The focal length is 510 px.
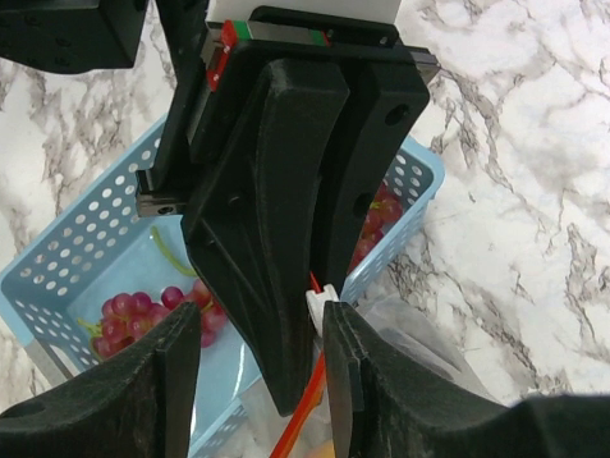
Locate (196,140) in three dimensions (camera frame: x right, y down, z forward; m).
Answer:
(-0.034, -0.027, 0.156)

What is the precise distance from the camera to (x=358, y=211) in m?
0.17

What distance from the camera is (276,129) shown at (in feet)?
0.45

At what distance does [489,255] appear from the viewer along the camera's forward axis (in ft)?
1.34

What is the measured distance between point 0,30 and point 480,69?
15.97 inches

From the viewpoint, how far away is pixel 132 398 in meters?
0.08

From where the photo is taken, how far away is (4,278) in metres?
0.37

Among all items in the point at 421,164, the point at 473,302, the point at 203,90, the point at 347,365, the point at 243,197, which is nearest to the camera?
the point at 347,365

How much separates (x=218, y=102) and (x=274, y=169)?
0.02m

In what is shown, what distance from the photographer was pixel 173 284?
43.7 cm

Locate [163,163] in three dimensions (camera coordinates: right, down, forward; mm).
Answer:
(-52, -24, 182)

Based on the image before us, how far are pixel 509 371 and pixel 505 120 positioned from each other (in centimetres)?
21.8

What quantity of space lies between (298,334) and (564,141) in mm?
365

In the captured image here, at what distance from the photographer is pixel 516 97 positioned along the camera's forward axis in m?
0.46

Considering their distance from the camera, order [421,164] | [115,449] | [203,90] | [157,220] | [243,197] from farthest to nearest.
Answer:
[157,220] > [421,164] > [243,197] > [203,90] > [115,449]

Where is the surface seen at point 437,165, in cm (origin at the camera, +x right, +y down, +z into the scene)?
(9.1, -4.3, 35.2)

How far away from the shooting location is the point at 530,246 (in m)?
0.41

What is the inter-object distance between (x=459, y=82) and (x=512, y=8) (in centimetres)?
10.1

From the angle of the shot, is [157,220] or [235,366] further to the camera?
[157,220]

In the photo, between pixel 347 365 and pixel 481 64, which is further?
pixel 481 64

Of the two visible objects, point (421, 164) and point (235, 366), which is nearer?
point (421, 164)

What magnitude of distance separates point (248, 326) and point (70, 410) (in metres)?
0.12

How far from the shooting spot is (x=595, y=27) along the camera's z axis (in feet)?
1.57
